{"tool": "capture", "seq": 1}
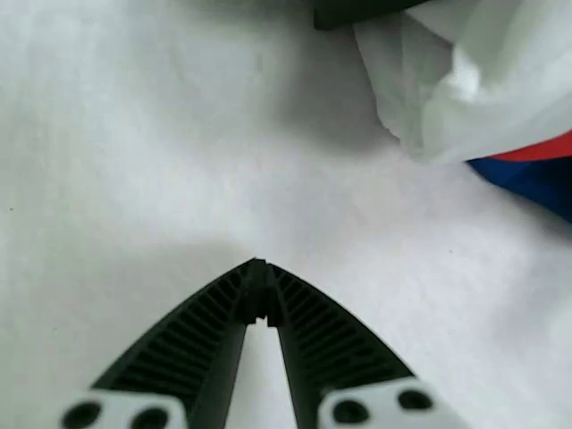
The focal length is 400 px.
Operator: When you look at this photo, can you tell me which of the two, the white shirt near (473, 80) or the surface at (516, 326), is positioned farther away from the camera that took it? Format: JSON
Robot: {"value": "surface at (516, 326)"}
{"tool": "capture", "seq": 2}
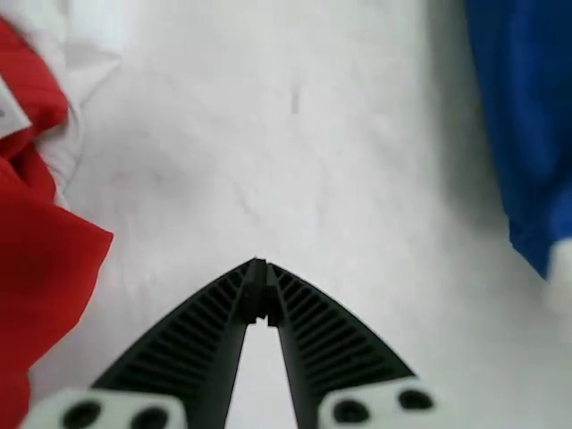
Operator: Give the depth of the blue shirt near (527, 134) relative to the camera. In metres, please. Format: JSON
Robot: {"value_m": 0.134}
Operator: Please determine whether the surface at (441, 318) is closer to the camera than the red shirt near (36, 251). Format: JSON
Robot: {"value": false}
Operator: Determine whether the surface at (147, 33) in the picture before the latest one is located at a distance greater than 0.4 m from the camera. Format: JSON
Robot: {"value": false}
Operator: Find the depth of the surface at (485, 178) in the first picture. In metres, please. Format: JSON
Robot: {"value_m": 0.145}
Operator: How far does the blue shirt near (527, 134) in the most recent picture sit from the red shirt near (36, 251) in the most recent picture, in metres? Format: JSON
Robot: {"value_m": 0.162}
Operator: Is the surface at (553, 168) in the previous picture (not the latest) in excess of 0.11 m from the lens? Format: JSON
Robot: {"value": true}
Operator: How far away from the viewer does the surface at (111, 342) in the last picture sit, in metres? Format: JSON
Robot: {"value_m": 0.188}
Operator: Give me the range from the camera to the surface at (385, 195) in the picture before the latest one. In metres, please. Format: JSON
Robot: {"value_m": 0.145}
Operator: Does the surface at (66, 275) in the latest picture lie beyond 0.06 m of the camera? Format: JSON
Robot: {"value": true}
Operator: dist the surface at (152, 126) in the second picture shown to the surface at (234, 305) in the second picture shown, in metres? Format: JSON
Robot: {"value_m": 0.087}
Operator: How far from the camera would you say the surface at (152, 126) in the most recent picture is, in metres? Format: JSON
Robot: {"value_m": 0.158}
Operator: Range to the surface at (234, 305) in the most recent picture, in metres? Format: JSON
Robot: {"value_m": 0.107}
